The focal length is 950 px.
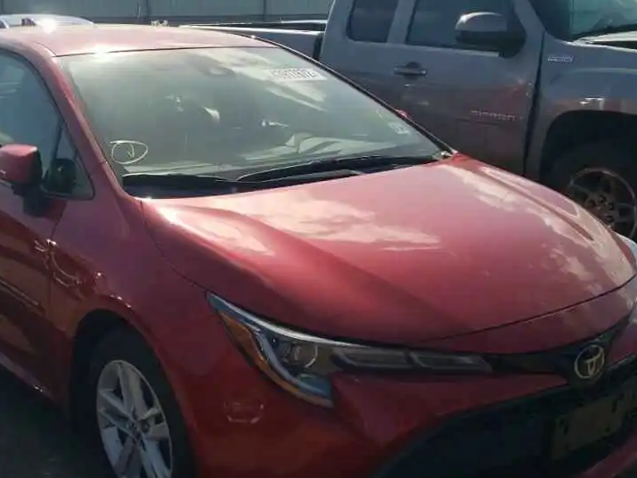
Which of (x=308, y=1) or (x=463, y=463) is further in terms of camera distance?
(x=308, y=1)

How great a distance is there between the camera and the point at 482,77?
21.4 ft

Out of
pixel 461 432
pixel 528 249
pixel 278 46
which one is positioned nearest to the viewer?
pixel 461 432

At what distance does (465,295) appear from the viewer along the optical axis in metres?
2.80

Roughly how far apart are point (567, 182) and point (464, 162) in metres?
2.29

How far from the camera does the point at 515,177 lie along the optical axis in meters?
3.93

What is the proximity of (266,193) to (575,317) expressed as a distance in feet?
3.72

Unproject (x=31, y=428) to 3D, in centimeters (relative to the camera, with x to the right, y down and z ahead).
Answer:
(-122, 80, 394)

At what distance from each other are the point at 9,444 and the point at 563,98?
13.1 ft

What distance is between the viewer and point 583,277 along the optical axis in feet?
10.0

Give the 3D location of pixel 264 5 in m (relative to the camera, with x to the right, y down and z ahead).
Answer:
(-1.49, -6.29, 26.17)

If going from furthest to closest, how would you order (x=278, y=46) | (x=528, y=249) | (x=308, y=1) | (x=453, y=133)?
(x=308, y=1)
(x=453, y=133)
(x=278, y=46)
(x=528, y=249)

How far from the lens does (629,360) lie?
9.89ft

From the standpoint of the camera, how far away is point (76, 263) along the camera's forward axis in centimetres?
325

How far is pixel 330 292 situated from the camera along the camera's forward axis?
2728mm

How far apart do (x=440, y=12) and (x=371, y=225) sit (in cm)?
413

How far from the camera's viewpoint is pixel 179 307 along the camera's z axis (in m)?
2.83

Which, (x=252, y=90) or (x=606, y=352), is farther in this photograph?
(x=252, y=90)

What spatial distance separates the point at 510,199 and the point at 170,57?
1586 mm

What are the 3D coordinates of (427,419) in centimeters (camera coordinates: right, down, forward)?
(29, 48, 256)

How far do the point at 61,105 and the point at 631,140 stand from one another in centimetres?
371

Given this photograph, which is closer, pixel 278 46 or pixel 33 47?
pixel 33 47

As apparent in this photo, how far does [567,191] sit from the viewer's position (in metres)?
6.13
